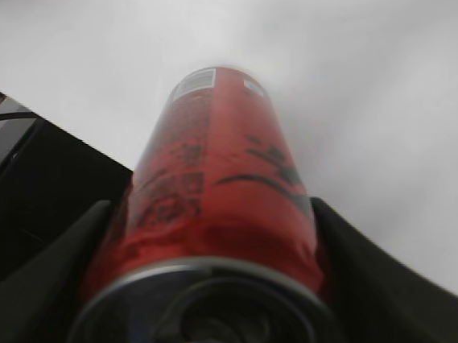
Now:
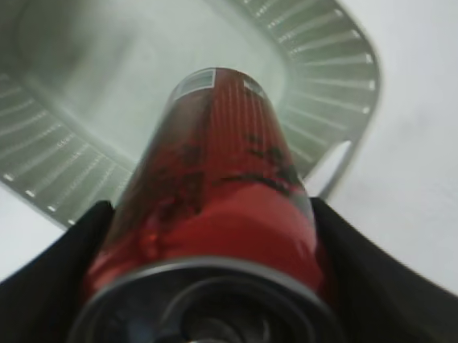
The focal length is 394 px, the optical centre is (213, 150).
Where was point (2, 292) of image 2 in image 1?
on the gripper
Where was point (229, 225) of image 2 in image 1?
moved
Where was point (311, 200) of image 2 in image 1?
on the gripper
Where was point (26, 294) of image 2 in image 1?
on the gripper
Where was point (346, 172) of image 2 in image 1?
out of view
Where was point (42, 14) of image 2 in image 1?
out of view
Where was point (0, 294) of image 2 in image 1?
on the gripper
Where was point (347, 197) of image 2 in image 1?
out of view
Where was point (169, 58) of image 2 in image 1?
out of view
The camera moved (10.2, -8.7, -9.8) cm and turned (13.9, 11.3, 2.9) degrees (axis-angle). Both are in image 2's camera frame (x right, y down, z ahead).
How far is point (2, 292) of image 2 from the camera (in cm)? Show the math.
Match in image 1: it moves with the camera, so can't triangulate
Depth ≈ 7.4 cm
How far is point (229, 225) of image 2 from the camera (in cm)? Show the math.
Match in image 1: it moved, so can't triangulate
Depth ≈ 7.8 cm
